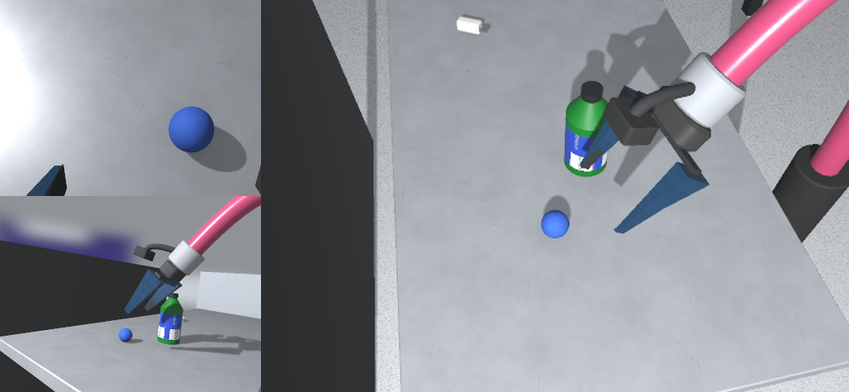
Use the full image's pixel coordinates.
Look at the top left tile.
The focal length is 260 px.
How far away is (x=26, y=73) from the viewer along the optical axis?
26.7 cm

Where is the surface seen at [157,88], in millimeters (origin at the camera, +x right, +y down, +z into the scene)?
(27, -9, 256)

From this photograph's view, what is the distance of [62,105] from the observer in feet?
0.828

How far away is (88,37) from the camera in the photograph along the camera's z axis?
28.1 cm

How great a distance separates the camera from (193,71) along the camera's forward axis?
26.3cm

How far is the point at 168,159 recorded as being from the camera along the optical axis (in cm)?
23.0

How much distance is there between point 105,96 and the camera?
254 mm

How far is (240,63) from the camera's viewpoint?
0.870ft

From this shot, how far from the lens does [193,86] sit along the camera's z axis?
25.6 centimetres

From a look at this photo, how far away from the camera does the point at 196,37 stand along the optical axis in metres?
0.278
